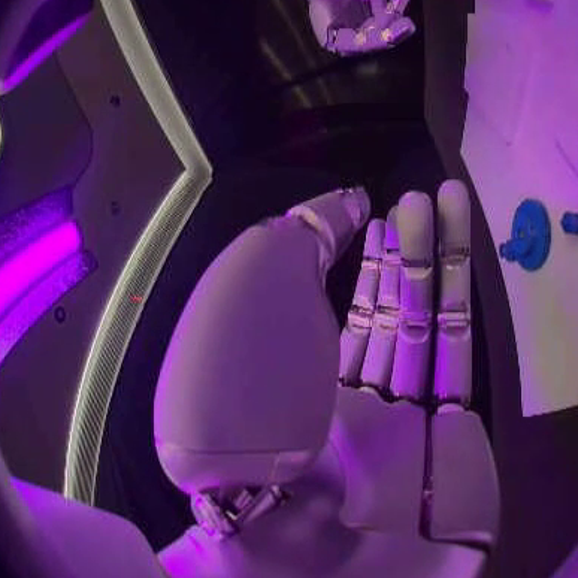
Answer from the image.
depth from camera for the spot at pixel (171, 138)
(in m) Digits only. 1.47
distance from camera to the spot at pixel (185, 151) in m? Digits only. 1.56
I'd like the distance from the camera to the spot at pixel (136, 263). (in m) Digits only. 1.42
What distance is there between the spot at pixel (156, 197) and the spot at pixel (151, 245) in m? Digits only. 0.33
